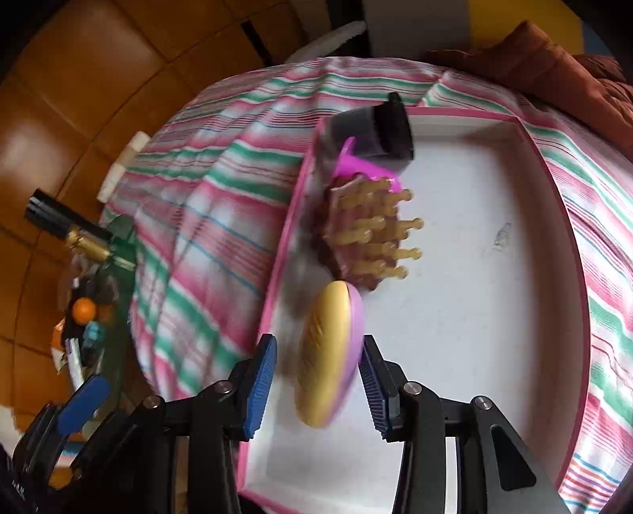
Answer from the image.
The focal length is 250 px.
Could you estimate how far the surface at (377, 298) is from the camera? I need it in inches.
5.7in.

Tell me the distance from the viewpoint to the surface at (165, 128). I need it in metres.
0.550m.

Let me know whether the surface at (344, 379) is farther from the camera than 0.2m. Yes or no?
No.

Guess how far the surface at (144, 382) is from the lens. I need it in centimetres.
20.5cm.

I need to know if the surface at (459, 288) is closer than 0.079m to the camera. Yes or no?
No.

